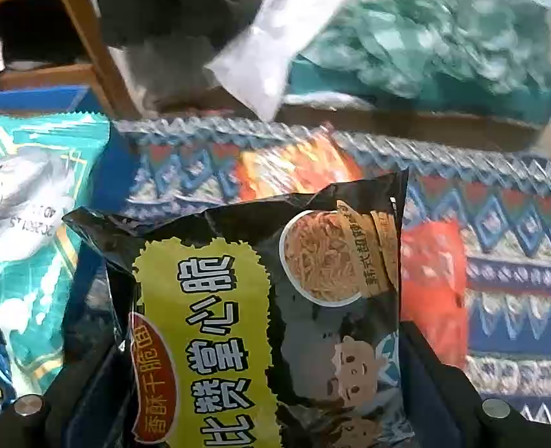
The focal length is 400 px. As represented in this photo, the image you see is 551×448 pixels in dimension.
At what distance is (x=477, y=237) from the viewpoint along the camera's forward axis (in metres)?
0.291

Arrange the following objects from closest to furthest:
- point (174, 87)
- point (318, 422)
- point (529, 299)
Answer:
1. point (318, 422)
2. point (529, 299)
3. point (174, 87)

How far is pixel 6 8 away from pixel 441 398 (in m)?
1.189

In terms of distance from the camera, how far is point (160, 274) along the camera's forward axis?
0.086 m

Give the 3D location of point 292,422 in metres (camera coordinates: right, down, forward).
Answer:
(0.004, 0.046, 0.085)

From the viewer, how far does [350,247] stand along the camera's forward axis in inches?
3.85

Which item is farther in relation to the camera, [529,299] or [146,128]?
[146,128]

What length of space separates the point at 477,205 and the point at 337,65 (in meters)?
0.200

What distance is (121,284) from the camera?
0.088 m

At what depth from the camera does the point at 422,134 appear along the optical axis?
1.514 feet

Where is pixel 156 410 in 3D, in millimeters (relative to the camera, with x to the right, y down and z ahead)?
(-27, 43, 83)

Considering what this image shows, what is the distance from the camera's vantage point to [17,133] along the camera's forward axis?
5.47 inches

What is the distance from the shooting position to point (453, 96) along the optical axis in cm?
40.7

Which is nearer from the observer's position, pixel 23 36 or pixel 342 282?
pixel 342 282

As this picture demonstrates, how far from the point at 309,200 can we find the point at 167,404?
6.0 centimetres

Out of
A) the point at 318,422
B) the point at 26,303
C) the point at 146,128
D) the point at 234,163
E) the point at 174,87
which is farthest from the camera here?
the point at 174,87

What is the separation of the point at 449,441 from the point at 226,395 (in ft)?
0.161

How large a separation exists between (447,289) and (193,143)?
0.814 ft

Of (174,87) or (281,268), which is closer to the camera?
(281,268)

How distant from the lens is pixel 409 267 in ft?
0.848

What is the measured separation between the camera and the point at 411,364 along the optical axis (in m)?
0.089

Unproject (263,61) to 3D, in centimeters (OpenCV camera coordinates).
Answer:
(-1.4, -19.0, 44.2)

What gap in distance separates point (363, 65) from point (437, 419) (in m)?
0.375
